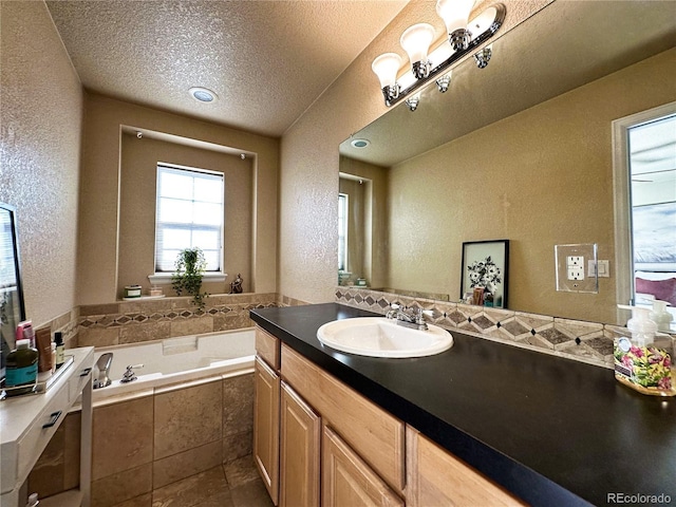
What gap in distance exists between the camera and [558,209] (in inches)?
35.6

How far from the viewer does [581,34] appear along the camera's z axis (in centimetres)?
87

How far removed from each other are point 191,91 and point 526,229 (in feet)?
8.03

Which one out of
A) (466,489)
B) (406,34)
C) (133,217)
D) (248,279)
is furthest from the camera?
(248,279)

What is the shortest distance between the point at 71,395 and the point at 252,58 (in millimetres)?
2002

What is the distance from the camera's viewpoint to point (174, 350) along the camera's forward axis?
2484mm

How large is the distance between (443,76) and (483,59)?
0.57 feet

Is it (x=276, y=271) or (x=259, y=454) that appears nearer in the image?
(x=259, y=454)

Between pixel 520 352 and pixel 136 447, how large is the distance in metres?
1.92

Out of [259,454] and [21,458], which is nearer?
[21,458]

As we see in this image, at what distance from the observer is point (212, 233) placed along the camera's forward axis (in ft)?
9.63

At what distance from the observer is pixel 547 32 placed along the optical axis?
939mm

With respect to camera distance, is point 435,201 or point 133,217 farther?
point 133,217

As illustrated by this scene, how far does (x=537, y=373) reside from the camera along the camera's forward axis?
29.6 inches

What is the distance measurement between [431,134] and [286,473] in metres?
1.64

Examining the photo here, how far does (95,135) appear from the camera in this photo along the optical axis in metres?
2.23

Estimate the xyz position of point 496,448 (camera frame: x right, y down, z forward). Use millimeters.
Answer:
(252, 309, 447)

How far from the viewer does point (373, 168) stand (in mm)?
1694

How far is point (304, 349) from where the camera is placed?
3.36ft

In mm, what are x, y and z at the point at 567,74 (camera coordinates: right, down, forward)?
(737, -574, 902)

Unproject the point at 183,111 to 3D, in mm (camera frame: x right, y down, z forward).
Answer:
(-1364, -1253, 2480)

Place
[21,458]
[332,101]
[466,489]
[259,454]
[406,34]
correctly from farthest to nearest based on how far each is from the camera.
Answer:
[332,101]
[259,454]
[406,34]
[21,458]
[466,489]

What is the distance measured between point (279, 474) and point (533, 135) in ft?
5.57
